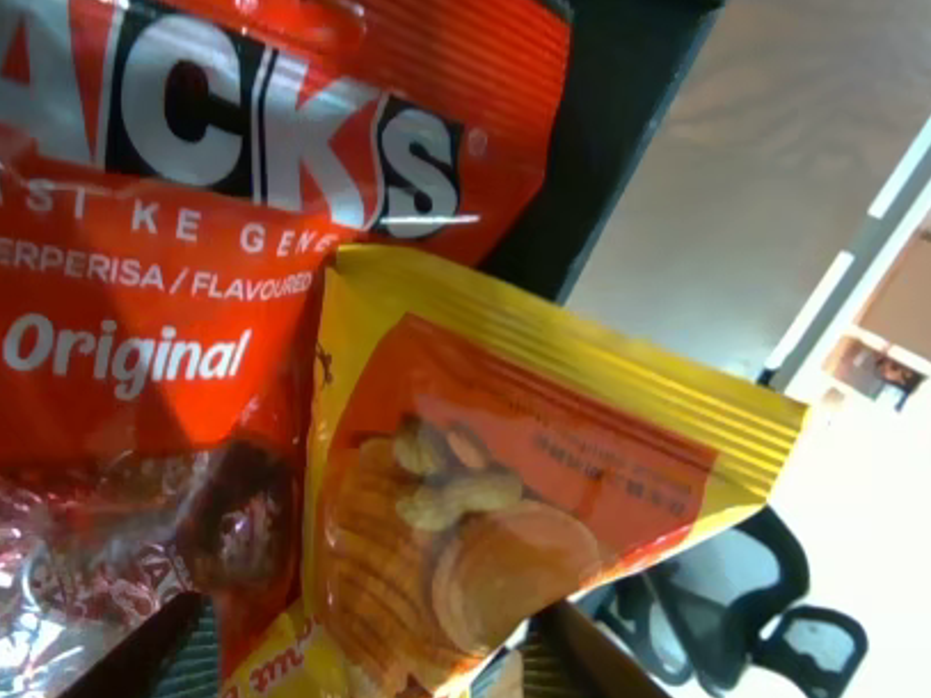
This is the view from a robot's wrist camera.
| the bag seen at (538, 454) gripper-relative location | Right: 1 inch, up: 1 inch, forward: 1 inch |
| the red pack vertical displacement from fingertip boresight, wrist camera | Up: 2 inches |
